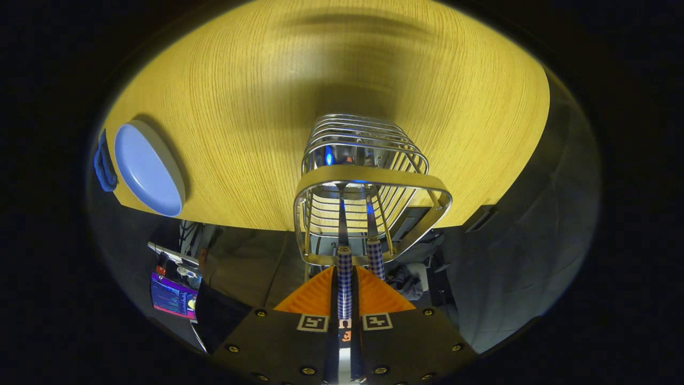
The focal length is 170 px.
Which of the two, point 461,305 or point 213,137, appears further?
point 461,305

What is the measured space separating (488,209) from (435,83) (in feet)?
1.015

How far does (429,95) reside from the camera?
12.3cm

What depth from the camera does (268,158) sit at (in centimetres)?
17.6

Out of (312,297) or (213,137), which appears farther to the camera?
(213,137)

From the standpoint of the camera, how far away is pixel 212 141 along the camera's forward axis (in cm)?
14.7

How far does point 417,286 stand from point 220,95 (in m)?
1.418

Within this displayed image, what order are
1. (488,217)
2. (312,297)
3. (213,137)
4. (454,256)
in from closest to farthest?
(312,297)
(213,137)
(488,217)
(454,256)

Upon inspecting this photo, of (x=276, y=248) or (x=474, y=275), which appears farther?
(x=474, y=275)

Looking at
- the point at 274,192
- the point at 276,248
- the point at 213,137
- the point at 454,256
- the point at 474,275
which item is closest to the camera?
the point at 213,137

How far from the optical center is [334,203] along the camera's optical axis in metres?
0.233

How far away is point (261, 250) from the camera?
430 mm

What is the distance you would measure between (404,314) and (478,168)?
0.243 metres

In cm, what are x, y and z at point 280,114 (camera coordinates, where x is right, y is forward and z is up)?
(-6.1, 13.7, 9.1)

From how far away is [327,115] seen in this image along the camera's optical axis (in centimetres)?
13.4

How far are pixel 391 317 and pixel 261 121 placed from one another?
0.651 ft

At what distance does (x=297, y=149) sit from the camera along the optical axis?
0.171 meters

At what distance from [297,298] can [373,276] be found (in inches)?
2.25

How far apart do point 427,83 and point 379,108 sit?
0.057 m

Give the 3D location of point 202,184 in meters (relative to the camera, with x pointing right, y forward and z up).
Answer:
(-0.214, 0.196, 0.025)

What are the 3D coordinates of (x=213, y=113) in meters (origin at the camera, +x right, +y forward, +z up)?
(-0.138, 0.120, 0.102)

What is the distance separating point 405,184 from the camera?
0.236 feet

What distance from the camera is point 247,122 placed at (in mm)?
138
